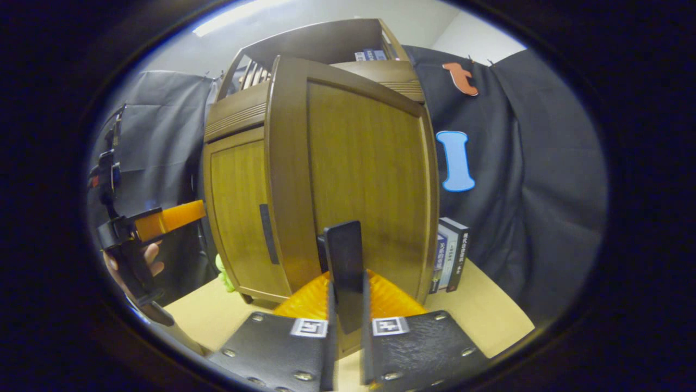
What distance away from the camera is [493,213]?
0.60 m

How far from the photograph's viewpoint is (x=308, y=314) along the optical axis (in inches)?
2.95

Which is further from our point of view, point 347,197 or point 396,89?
point 396,89

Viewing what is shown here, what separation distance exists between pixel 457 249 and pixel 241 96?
2.412 ft

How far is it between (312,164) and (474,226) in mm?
787

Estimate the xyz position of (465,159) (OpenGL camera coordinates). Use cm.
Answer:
(50.3, 20.1, -61.1)

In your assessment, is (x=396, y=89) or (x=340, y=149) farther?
(x=396, y=89)

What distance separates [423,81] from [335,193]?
858mm

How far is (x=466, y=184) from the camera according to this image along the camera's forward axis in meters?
0.62

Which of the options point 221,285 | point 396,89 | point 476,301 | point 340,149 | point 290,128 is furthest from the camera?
point 221,285

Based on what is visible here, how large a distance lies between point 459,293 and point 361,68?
74.6cm

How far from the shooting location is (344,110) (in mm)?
156

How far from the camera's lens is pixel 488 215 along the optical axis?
0.61 meters

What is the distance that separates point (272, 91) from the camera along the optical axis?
4.08 inches

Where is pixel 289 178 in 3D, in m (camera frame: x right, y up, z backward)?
(-0.046, 0.019, -0.127)

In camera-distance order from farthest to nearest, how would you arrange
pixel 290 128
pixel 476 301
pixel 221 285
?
pixel 221 285
pixel 476 301
pixel 290 128

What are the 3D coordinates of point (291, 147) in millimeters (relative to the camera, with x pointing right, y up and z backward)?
(-45, 47, -125)

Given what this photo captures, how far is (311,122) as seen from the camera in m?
0.14

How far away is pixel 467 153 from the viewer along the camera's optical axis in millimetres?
607

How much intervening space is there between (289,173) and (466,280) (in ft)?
2.22

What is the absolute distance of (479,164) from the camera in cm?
60.0

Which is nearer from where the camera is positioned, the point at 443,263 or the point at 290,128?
the point at 290,128

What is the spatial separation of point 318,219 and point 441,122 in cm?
74.9
